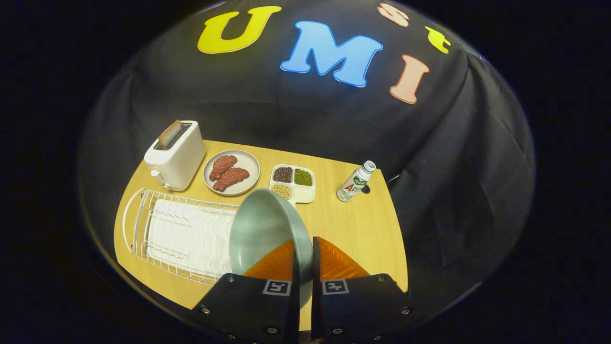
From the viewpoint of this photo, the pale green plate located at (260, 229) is 0.226 metres away.
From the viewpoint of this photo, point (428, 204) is 0.736 metres away.
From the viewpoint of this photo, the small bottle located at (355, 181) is 0.481 metres away.
